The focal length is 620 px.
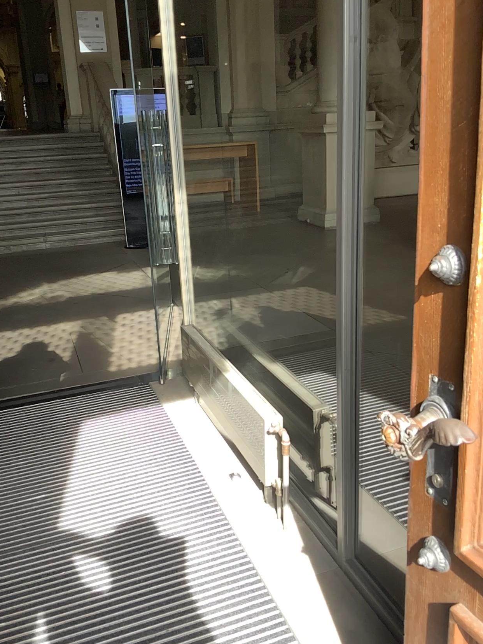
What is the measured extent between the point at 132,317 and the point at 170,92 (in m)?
2.04

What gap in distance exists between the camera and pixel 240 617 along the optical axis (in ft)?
6.25

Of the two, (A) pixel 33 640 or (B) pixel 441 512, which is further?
(A) pixel 33 640

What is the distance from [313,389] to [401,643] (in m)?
1.78

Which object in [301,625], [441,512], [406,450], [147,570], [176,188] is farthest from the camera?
[176,188]

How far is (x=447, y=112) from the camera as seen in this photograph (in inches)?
34.7

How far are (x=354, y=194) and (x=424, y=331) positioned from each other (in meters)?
0.78

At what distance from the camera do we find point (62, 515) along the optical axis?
7.99 ft

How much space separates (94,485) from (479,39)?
231 centimetres

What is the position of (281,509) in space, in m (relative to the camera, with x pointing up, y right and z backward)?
(-0.71, 0.15, -2.38)

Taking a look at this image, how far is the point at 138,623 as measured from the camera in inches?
75.2

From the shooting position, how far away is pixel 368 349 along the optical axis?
394 cm

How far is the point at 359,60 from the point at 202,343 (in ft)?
5.58

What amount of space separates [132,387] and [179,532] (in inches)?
55.6

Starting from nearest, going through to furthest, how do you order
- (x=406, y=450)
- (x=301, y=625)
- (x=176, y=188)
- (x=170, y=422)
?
(x=406, y=450), (x=301, y=625), (x=170, y=422), (x=176, y=188)

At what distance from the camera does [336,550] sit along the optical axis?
6.76 ft

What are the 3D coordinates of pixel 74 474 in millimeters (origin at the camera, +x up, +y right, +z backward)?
(-663, -727, -2722)

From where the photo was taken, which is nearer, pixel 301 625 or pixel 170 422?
pixel 301 625

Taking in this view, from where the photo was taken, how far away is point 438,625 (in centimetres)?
113

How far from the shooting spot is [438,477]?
1.07 m

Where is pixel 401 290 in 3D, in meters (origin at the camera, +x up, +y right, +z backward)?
(0.25, 1.27, -4.94)

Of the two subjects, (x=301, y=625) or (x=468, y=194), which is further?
(x=301, y=625)

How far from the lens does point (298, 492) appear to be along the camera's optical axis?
2.44 metres
